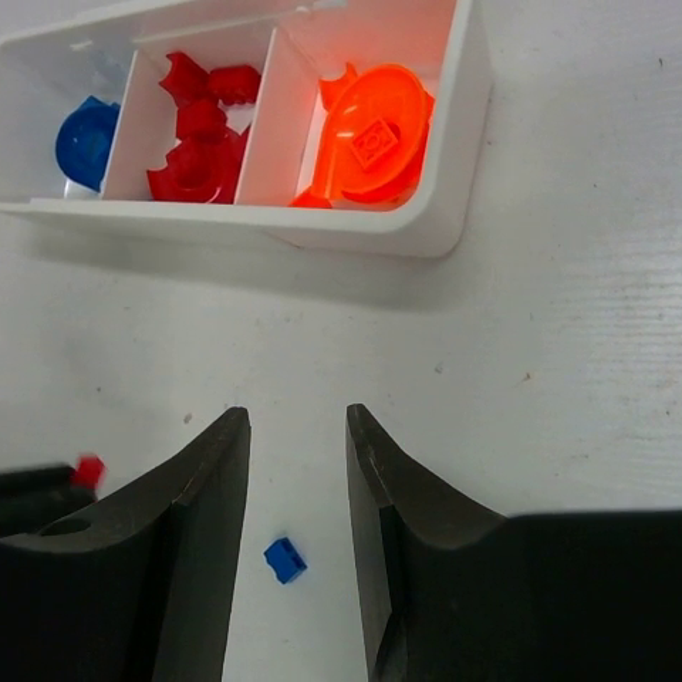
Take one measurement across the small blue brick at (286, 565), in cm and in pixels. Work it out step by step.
Real span: about 1.6 cm
Opposite edges: (272, 544), (295, 577)
Span in the image = sqrt((295 - 272)^2 + (577 - 544)^2) = 40 px
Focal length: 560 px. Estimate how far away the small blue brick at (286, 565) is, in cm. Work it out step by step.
Distance from the camera = focal length * real span / span in the image = 560 * 1.6 / 40 = 22.4 cm
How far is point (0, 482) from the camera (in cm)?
21.5
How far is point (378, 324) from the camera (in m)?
0.232
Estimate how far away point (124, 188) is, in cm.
27.8
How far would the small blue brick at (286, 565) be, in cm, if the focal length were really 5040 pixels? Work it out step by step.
Distance from the camera = focal length * real span / span in the image = 5040 * 1.6 / 40 = 201.6 cm
